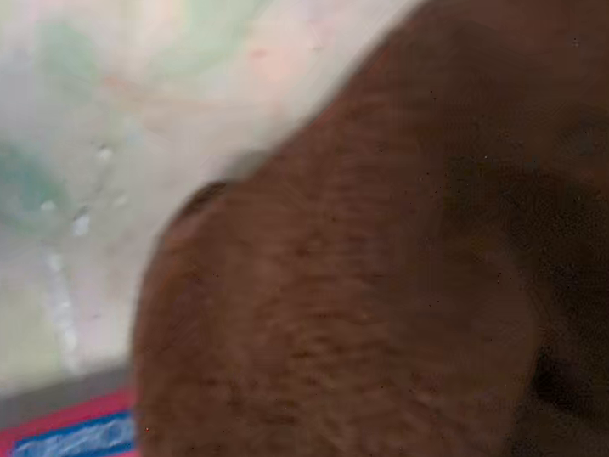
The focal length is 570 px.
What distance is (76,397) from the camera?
0.133 metres

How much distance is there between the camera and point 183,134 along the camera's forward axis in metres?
0.122

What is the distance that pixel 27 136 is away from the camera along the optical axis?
0.133 m

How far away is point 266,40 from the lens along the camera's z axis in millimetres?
116

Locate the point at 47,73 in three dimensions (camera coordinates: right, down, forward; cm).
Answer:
(-6.2, -3.5, 13.1)

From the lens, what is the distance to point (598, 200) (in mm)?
94

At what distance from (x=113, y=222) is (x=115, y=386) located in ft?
0.120

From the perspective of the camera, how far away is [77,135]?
0.129 metres

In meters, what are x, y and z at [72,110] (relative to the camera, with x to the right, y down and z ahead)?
(-0.055, -0.026, 0.129)

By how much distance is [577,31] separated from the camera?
0.094 m

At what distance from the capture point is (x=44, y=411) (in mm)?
136

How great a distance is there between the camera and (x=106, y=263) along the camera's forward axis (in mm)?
129

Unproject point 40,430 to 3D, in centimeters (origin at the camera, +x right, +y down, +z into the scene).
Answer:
(-5.6, 4.0, 11.4)
